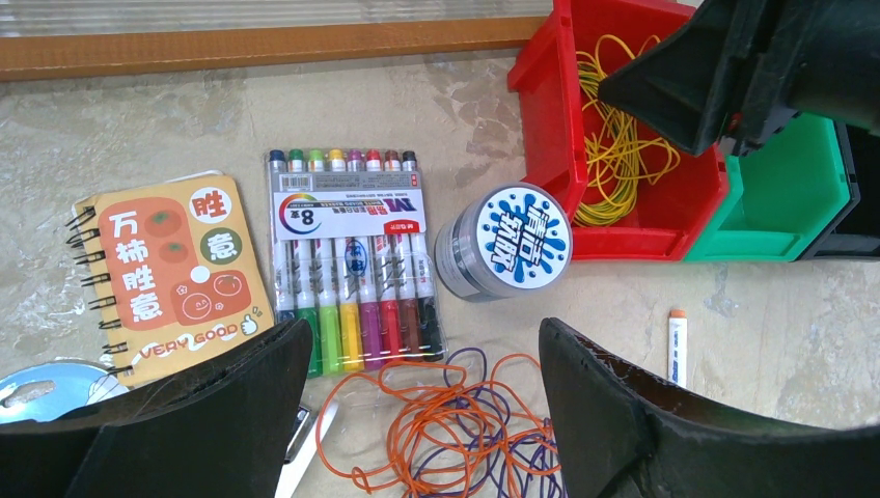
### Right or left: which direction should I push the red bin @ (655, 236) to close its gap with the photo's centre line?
Left

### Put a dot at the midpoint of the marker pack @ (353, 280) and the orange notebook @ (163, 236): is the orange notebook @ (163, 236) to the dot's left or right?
Left

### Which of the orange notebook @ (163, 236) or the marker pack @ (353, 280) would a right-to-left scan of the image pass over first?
The marker pack

